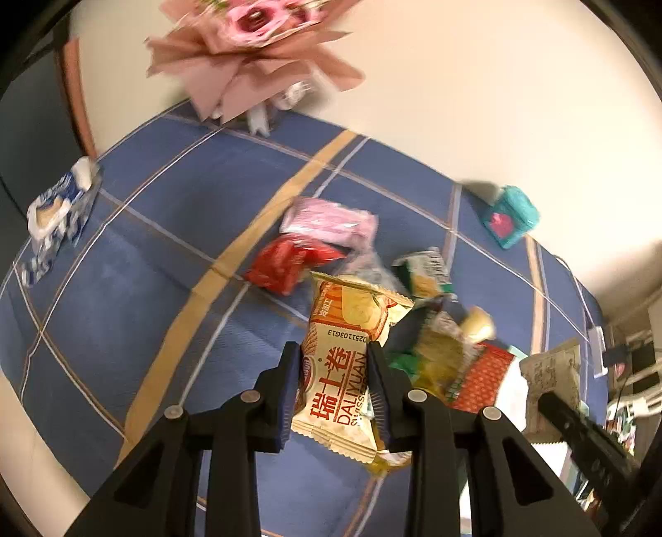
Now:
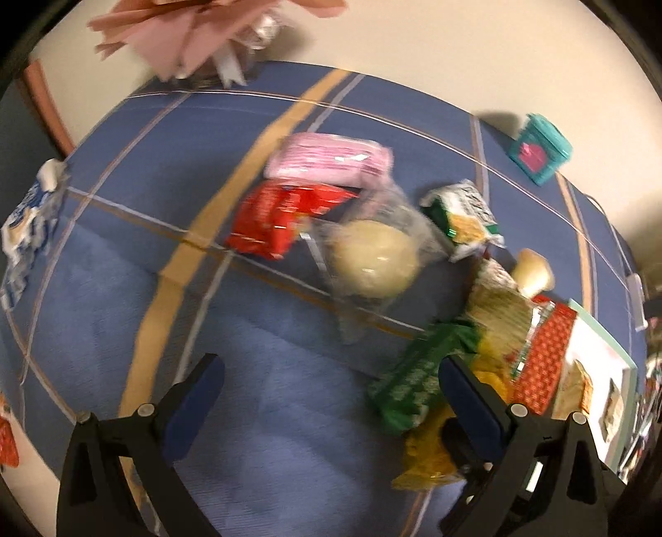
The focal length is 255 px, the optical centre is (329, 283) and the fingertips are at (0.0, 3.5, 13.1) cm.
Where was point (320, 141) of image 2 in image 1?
[324, 208]
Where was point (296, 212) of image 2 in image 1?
[301, 264]
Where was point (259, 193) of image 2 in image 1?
[276, 245]
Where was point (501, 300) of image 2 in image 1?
[444, 341]
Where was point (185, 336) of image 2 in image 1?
[207, 340]
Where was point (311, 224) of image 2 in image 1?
[311, 275]
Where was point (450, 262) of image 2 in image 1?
[410, 310]
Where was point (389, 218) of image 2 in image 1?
[365, 277]
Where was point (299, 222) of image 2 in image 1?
[303, 272]
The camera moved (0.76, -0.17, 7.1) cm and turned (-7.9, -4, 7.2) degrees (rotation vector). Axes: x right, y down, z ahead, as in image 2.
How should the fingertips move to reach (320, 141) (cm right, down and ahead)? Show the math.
In image 1: (324, 208)
Lens distortion: too large to triangulate
Depth by eye ≈ 18.5 cm
Right of the camera ≈ -0.7 cm
Down from the camera ≈ -11.7 cm
Offset = (right, down, depth) − fingertips = (-0.7, -11.7, 18.5) − (0.0, 3.5, 13.1) = (-0.7, -15.2, 5.4) cm
Between the fingers? no
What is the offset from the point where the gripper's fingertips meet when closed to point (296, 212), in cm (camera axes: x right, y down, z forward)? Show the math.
In image 1: (301, 264)
Lens distortion: too large to triangulate
Depth by eye ≈ 15.1 cm
Right of the camera ≈ -2.1 cm
Down from the camera ≈ -4.4 cm
Offset = (right, down, depth) − fingertips = (-2.1, -4.4, 15.1) − (0.0, 3.5, 13.1) = (-2.1, -7.9, 2.0) cm
Between the fingers? no
